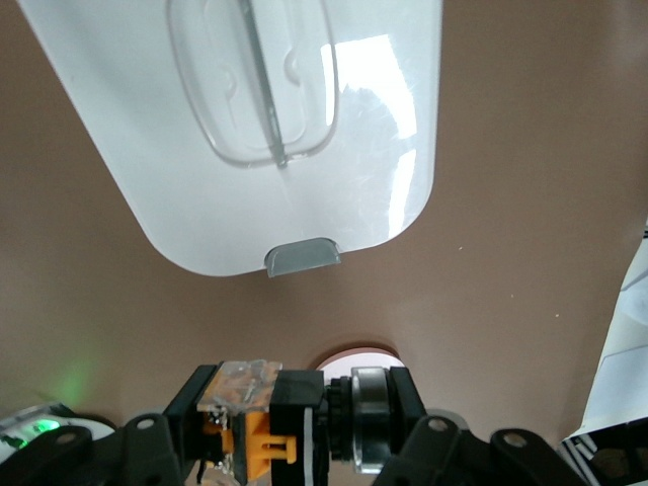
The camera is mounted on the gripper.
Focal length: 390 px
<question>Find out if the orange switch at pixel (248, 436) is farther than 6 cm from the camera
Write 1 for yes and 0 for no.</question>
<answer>1</answer>
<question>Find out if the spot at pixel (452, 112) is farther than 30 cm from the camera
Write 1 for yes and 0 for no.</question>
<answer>1</answer>
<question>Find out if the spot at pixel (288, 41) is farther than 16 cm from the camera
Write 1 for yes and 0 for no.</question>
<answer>1</answer>
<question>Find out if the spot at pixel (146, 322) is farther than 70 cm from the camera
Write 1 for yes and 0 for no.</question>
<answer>0</answer>
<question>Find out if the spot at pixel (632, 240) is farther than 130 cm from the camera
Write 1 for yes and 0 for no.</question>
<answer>0</answer>
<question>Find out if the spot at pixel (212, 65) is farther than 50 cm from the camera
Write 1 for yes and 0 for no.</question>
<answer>0</answer>
